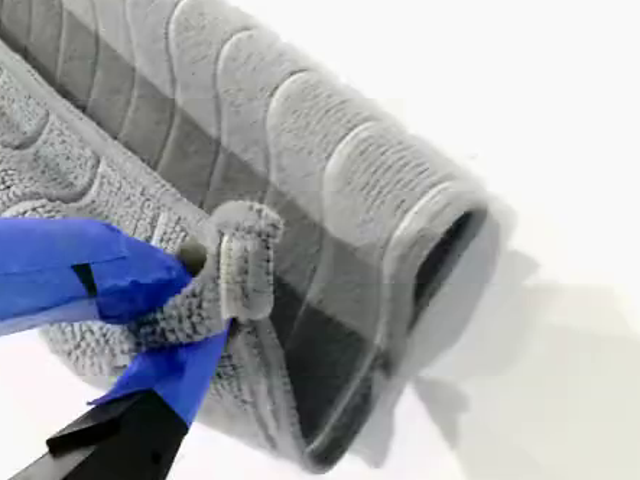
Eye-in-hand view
which is nearer, the surface at (572, 315) or the surface at (282, 10)
=> The surface at (572, 315)
What's the distance to the surface at (478, 127) from the camera position (cm)?
=> 15.5 centimeters
Tell me if the surface at (601, 182) is farther away than the surface at (331, 74). (yes/no)
=> No
How much distance separates the camera from the surface at (429, 120) (cm)?
=> 16.2 centimeters
Checking: how far is the surface at (426, 83) from my camera right now (cm)?
=> 16.1 centimeters
Distance of the surface at (601, 182) relative to the surface at (478, 127) (cm)?
=> 2.9 centimeters
How far are the surface at (282, 10) and the surface at (429, 120) from each other (cm)?
=> 5.5 centimeters
Please estimate how far the surface at (331, 74) lies from the surface at (426, 83). Answer in cm.
=> 2.7 centimeters
